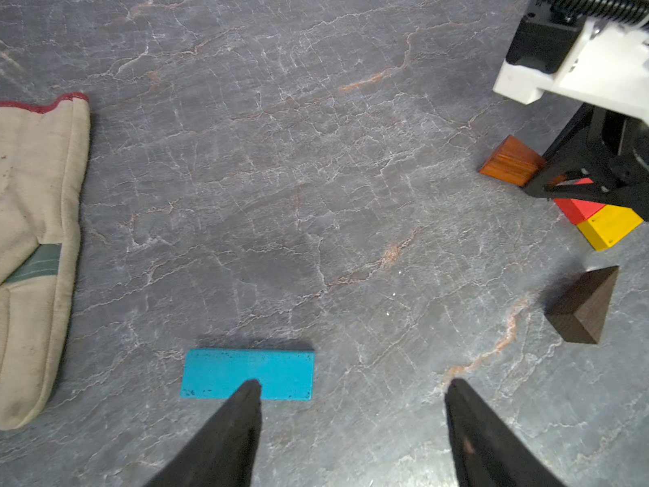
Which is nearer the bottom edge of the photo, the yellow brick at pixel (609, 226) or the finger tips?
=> the finger tips
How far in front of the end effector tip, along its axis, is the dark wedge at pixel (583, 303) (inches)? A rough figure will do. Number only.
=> 4
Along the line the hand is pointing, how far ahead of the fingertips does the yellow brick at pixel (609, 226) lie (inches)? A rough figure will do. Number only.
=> 6
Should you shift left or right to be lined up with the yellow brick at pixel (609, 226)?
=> right
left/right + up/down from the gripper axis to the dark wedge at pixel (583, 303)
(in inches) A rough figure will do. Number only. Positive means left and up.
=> -7, -2
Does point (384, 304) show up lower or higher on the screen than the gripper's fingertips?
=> higher
